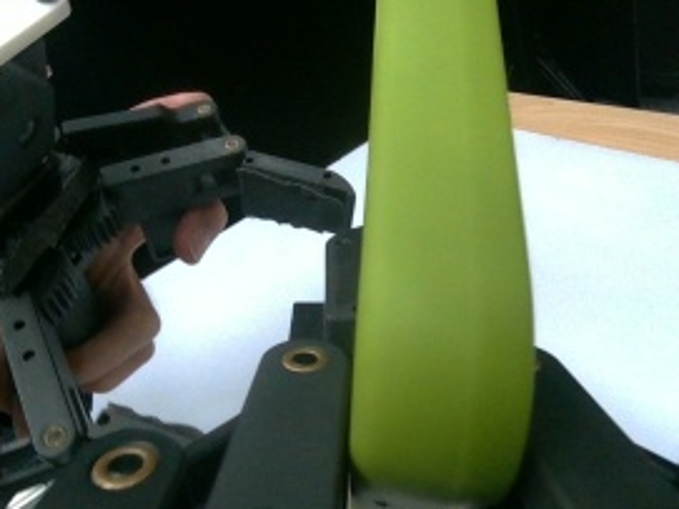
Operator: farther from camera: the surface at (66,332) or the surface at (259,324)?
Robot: Of the surface at (66,332) and the surface at (259,324), the one sitting further away is the surface at (259,324).
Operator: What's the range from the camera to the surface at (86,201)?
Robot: Looking through the camera, the surface at (86,201) is about 0.171 metres away.
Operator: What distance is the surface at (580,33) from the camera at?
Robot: Looking through the camera, the surface at (580,33) is about 1.479 metres away.
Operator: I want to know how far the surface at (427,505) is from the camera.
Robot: The surface at (427,505) appears at a camera distance of 0.065 metres.
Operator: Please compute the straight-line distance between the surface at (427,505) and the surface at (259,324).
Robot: The real-world distance between the surface at (427,505) and the surface at (259,324) is approximately 0.376 metres.
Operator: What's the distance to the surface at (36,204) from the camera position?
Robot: Along the camera's viewing axis, the surface at (36,204) is 0.163 metres out.
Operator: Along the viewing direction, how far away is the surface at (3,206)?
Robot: From the viewpoint of this photo, the surface at (3,206) is 0.159 metres away.
